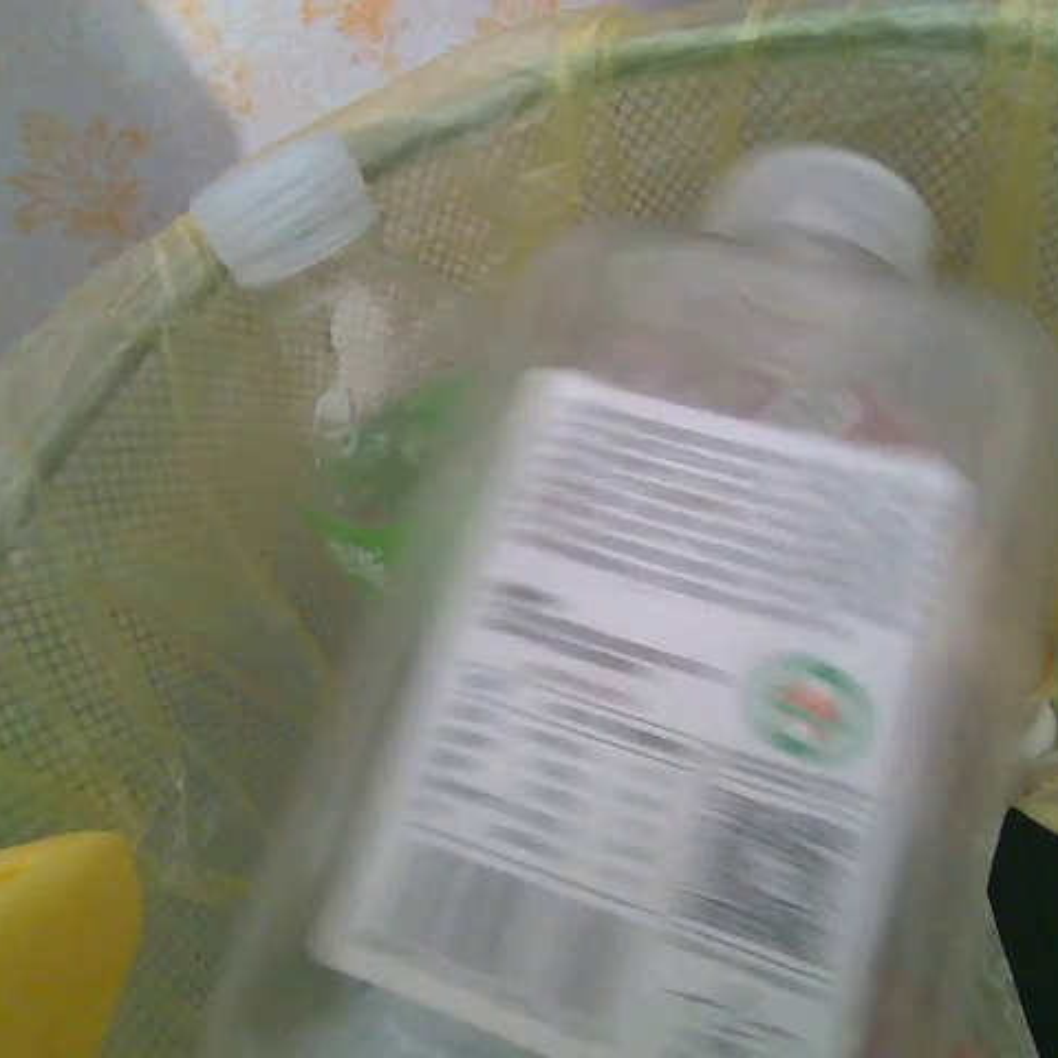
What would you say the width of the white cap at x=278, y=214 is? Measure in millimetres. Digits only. 22
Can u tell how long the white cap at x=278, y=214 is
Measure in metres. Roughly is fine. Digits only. 0.03
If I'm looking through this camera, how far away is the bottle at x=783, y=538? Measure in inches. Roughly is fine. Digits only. 5
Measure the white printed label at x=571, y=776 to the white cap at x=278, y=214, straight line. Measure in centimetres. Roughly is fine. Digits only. 11
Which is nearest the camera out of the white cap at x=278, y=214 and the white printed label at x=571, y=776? white printed label
